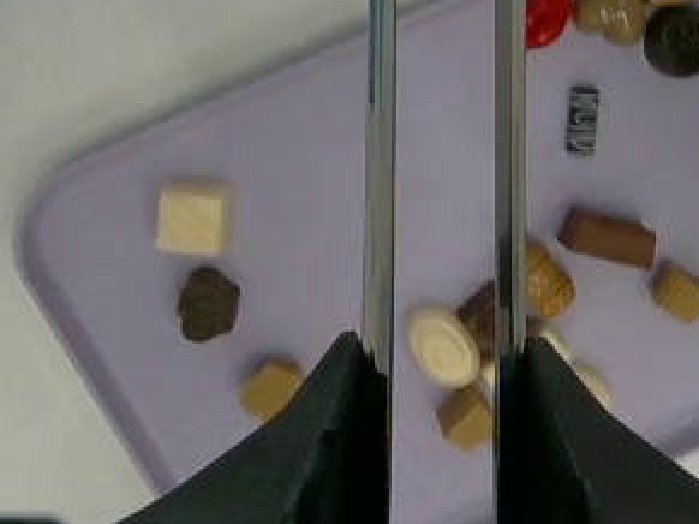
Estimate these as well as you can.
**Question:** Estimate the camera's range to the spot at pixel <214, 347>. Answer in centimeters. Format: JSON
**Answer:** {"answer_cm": 39.4}

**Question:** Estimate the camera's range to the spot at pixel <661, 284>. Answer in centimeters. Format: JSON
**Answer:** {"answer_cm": 37.7}

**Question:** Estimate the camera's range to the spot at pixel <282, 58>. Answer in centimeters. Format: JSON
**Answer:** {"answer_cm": 36.1}

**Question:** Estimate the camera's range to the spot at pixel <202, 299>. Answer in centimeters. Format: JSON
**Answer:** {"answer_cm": 37.2}

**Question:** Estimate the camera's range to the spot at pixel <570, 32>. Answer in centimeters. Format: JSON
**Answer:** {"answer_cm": 35.6}

